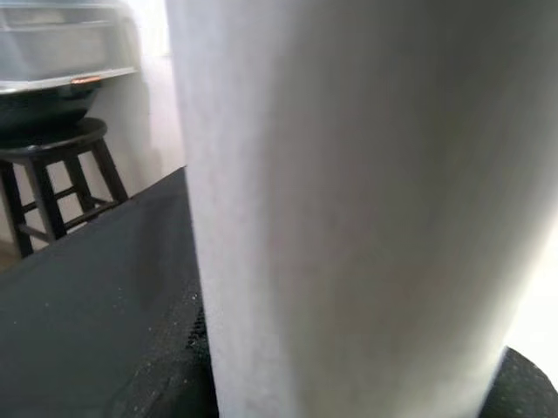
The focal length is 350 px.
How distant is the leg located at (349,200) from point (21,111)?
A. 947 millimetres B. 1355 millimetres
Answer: A. 947 millimetres
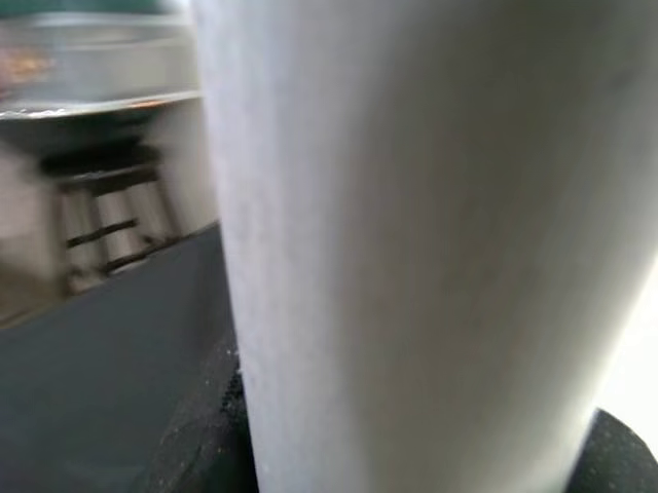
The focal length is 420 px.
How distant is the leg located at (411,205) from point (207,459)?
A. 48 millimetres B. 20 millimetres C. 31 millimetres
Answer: A. 48 millimetres
